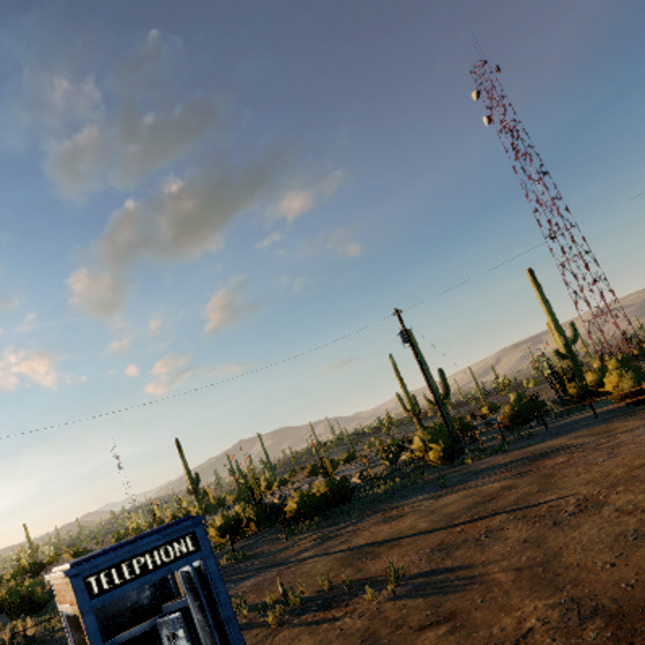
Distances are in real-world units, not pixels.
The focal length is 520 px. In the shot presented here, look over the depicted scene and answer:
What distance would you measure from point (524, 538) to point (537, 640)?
4093mm

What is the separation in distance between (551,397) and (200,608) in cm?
5905

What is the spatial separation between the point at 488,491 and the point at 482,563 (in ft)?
22.5

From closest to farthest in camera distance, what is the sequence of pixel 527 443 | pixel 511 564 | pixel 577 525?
pixel 511 564, pixel 577 525, pixel 527 443

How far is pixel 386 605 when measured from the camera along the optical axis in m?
8.35

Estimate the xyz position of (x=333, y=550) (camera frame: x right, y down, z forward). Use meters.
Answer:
(0.29, 6.87, 14.67)

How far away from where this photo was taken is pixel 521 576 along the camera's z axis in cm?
776

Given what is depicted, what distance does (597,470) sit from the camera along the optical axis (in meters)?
12.9

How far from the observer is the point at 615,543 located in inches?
303

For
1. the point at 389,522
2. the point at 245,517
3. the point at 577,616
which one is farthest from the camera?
the point at 245,517

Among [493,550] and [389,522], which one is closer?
[493,550]

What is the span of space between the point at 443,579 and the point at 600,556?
103 inches

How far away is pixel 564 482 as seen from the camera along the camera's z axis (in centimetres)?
1309

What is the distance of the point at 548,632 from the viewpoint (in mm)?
5707

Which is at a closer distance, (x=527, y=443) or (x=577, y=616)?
(x=577, y=616)

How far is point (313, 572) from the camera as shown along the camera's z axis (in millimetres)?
12678

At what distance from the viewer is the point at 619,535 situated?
7.94 metres

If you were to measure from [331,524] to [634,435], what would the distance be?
1088 cm

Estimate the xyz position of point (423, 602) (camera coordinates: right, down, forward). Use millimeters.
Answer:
(1623, 4573, 7976)

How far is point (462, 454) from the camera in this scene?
90.0ft

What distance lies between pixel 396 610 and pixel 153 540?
6.10 m

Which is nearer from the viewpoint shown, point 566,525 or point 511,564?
point 511,564

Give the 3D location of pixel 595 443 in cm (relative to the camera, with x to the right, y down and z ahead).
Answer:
(890, 417, 1744)
